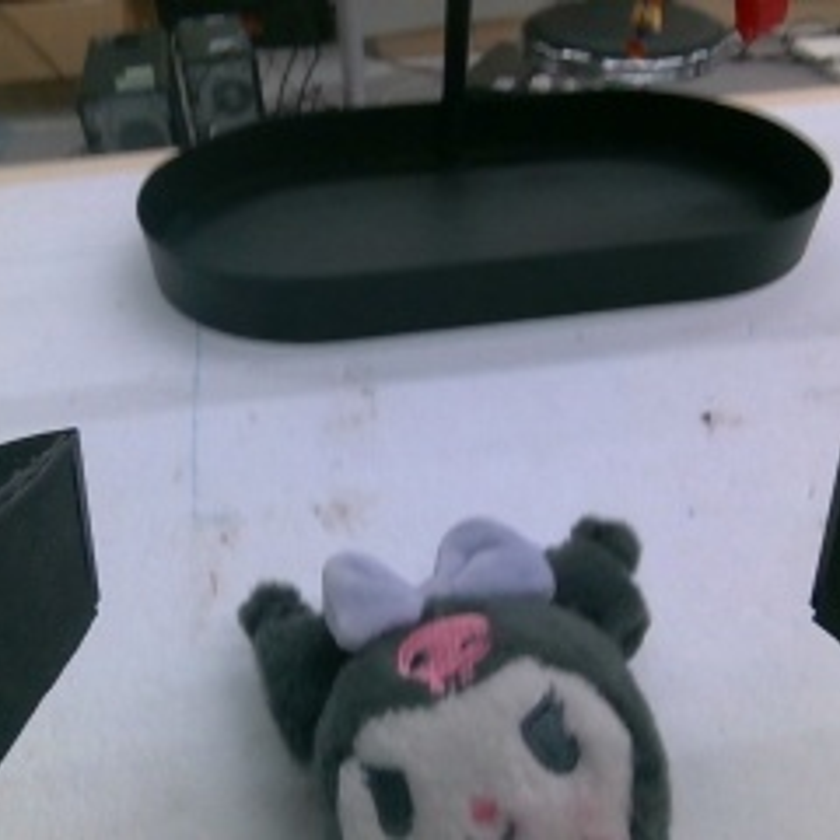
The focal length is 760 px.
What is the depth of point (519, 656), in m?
0.131
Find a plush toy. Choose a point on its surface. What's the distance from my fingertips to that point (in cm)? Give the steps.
Where the fingertips would meet: pixel (448, 462), depth ~ 11.2 cm
Plush toy: pixel (456, 705), depth ~ 12.7 cm
Ahead = object depth - fingertip depth = 12.7 - 11.2 = 1.5 cm
Right of the fingertips ~ 0.3 cm
Down from the fingertips ~ 4.1 cm
Straight-line distance = sqrt(ahead**2 + right**2 + down**2) = sqrt(1.5**2 + 0.3**2 + 4.1**2) = 4.4 cm
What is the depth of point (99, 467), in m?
0.245
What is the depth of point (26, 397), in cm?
27.2
